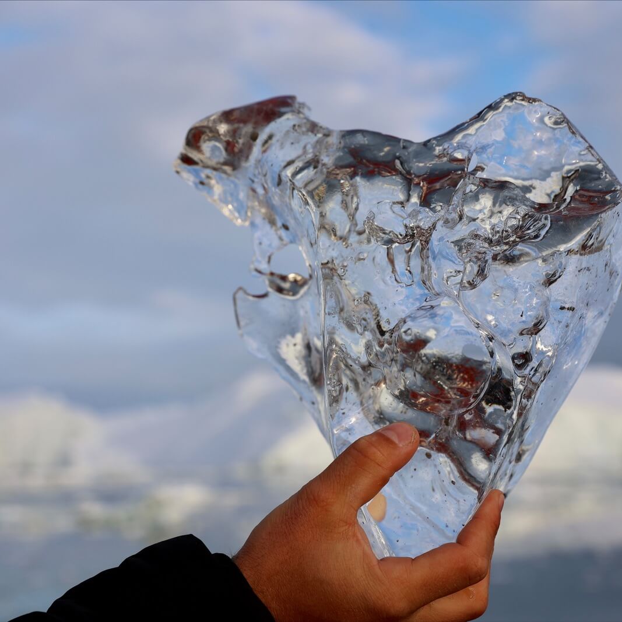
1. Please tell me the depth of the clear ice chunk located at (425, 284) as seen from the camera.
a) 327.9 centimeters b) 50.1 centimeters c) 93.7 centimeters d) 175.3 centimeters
b
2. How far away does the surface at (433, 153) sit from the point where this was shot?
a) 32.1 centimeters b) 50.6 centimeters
b
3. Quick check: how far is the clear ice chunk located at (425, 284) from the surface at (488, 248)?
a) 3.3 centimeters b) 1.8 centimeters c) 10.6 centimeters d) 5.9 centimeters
a
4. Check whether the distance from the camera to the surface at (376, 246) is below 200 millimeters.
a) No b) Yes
a
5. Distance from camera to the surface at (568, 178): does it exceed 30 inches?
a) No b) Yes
a
